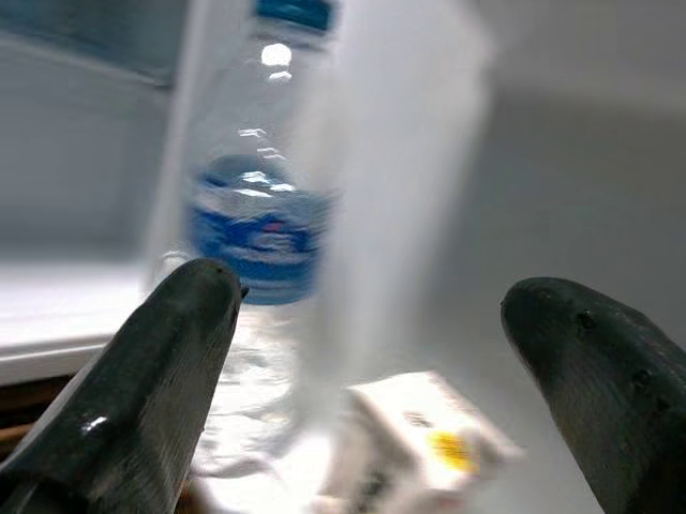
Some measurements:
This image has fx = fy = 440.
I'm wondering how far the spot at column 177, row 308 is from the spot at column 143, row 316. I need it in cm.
0.5 centimetres
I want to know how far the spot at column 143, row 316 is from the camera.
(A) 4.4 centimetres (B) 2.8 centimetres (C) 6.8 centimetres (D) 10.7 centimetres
(C)
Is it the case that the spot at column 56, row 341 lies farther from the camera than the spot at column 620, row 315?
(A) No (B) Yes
(B)
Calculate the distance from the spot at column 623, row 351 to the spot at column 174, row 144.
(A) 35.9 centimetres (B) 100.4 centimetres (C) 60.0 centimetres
(A)
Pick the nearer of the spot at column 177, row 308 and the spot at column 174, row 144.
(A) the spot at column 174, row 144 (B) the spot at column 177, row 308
(B)
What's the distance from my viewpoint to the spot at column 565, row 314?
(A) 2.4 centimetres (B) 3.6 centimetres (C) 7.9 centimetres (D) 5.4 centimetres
(C)
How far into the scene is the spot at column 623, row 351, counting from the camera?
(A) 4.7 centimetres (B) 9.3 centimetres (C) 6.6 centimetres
(C)
